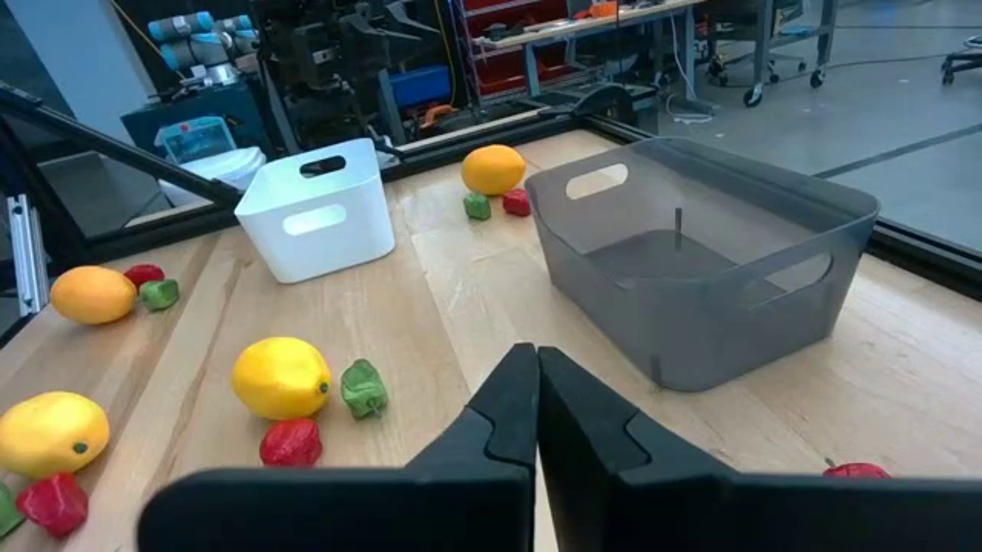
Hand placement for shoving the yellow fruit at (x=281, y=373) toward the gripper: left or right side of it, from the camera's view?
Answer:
Left
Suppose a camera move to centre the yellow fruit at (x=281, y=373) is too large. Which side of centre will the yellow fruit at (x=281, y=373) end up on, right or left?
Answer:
Right
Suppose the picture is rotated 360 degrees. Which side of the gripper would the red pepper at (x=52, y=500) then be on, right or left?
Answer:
Left
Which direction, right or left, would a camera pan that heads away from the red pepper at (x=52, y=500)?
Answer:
Right
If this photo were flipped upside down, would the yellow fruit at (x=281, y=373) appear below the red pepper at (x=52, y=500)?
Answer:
Yes
